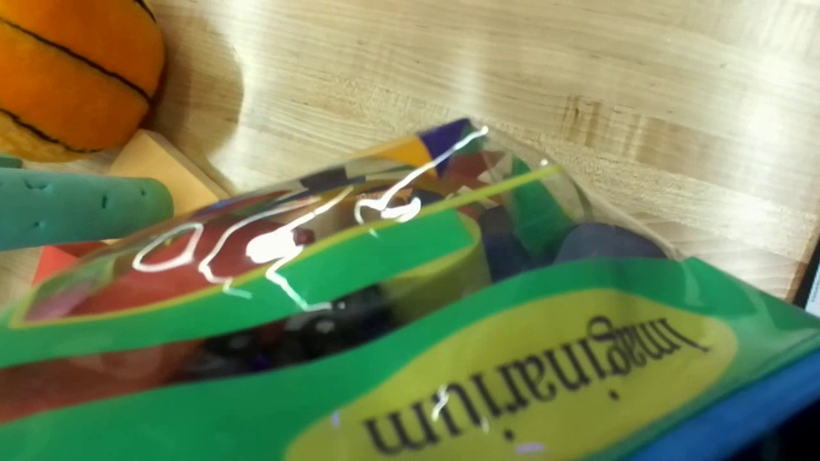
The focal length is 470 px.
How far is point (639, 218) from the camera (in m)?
0.274
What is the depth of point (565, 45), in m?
0.278
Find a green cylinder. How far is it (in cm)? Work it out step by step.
Location: (61, 207)
Endpoints: (86, 175), (86, 241)
Apparent size = 241 - 175 = 66 px
Real size ≈ 3.5 cm
Distance from the camera = focal length × real size / apparent size = 470 × 3.5 / 66 = 24.9 cm
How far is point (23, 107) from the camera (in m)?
0.250
